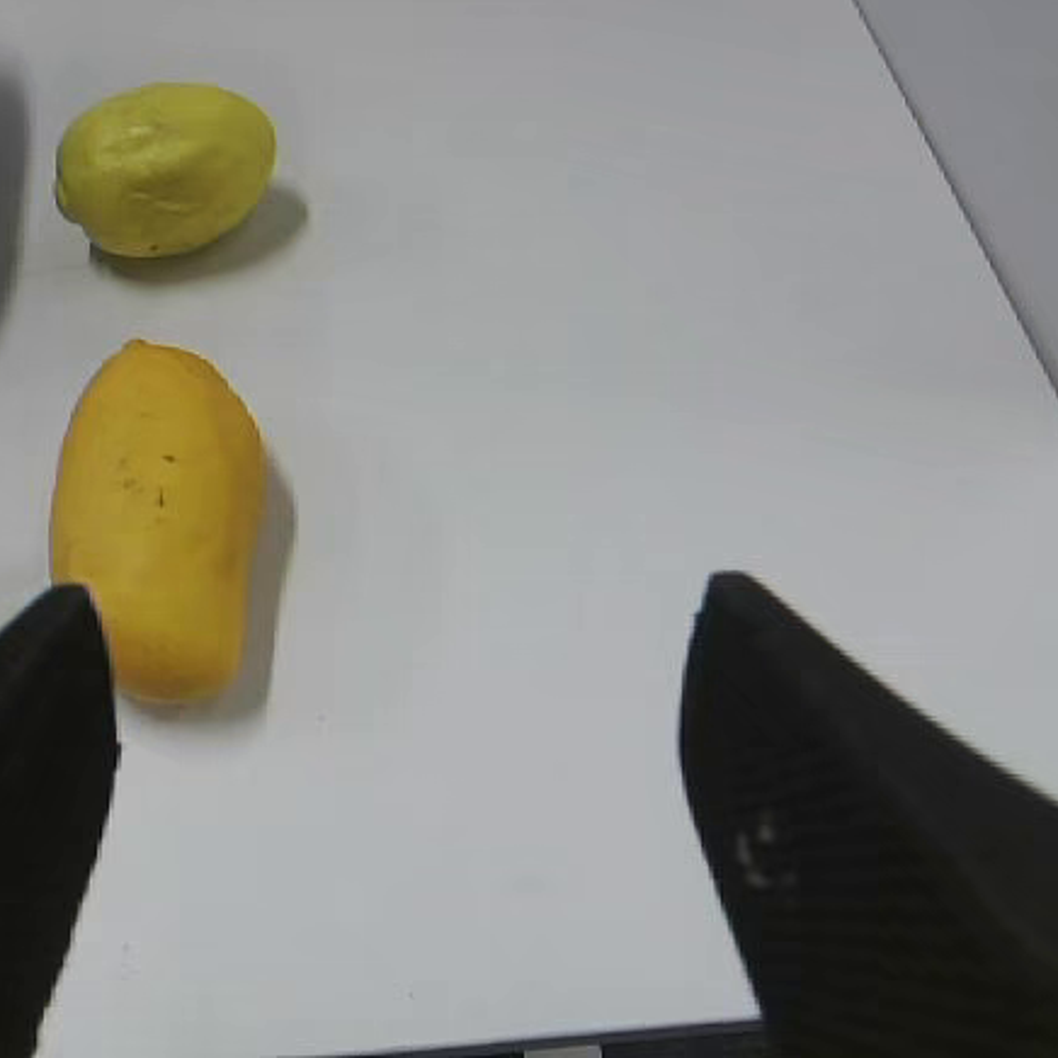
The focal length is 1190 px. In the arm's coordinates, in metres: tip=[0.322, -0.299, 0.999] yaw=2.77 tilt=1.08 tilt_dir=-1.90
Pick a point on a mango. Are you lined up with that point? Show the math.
Mango: at (156, 513)
Going straight down, the gripper lands: below the image
Gap right in the image ≈ -0.081 m
Gap up in the image ≈ 0.135 m
Image right, in the arm's axes = (cos(yaw), sin(yaw)) = (cos(2.77), sin(2.77)) = (-0.932, 0.363)
Image up, in the arm's axes = (-sin(yaw), cos(yaw)) = (-0.363, -0.932)
Move = gap right × image right + gap up × image up = -0.081 × (-0.932, 0.363) + 0.135 × (-0.363, -0.932) = (0.026, -0.155) m
New position = tip + move = (0.322, -0.299) + (0.026, -0.155) = (0.348, -0.454) m
Distance to move = √(0.026² + (-0.155)²) = 0.157 m
Lined up (within 0.02 m)? 0.157 ≥ 0.02, so no
